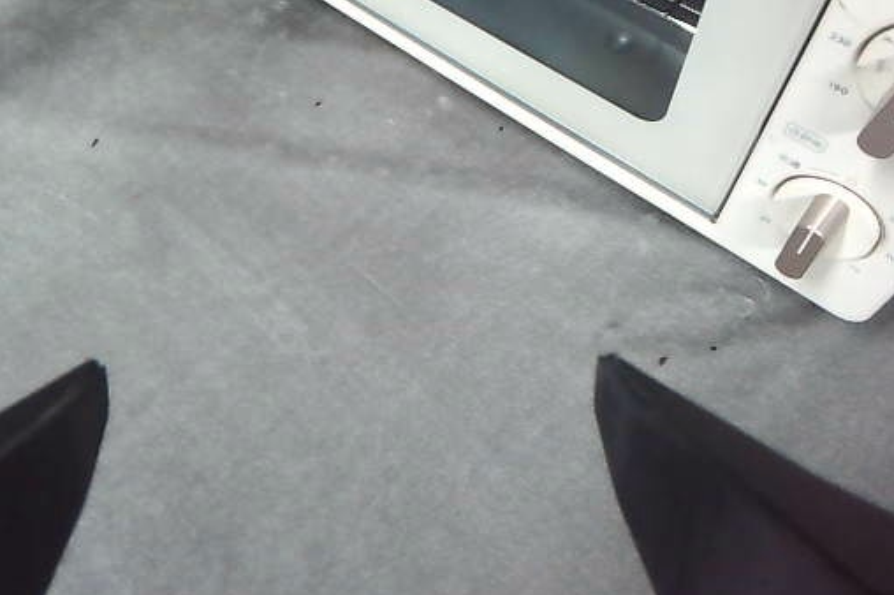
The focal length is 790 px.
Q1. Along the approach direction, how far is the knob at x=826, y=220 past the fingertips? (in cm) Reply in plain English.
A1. The along-axis distance from the fingertips to the knob at x=826, y=220 works out to 13.9cm.

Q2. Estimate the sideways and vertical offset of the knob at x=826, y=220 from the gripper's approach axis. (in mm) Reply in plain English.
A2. To line the gripper up with the knob at x=826, y=220 in its own frame, it should move 157mm right and 32mm down.

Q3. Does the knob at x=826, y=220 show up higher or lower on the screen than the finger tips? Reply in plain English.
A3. The knob at x=826, y=220 is higher in the picture.

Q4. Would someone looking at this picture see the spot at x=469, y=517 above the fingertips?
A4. No.

